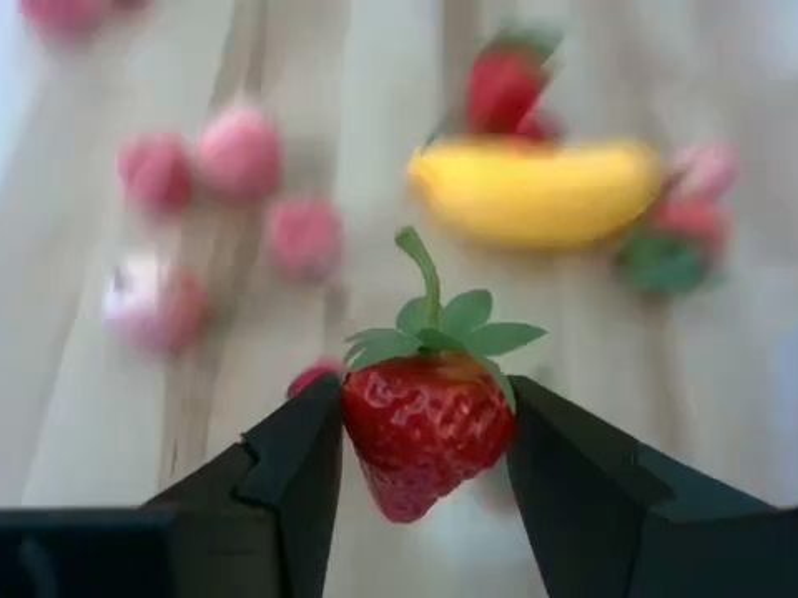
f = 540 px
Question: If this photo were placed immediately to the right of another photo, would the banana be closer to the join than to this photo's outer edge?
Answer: no

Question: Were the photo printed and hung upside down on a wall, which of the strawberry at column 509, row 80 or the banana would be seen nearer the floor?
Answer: the strawberry

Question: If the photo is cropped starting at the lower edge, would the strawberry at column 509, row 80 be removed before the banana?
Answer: no

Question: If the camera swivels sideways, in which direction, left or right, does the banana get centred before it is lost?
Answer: right

